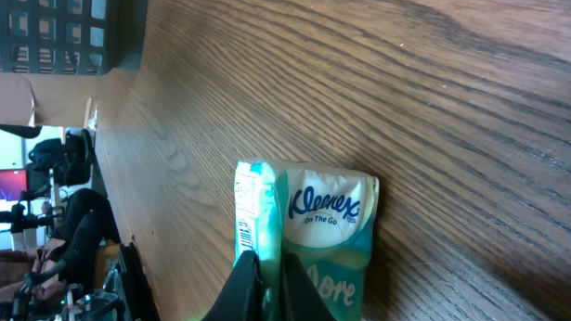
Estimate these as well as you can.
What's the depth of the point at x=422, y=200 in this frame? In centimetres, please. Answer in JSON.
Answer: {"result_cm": 10.8}
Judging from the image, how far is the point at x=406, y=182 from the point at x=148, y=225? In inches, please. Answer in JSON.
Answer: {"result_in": 13.8}
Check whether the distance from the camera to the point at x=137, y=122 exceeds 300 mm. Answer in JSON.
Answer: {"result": true}
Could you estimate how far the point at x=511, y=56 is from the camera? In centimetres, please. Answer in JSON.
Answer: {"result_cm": 8.8}
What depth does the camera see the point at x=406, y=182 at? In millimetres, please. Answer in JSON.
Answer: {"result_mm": 113}
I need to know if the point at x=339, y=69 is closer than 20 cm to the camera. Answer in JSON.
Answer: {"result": true}
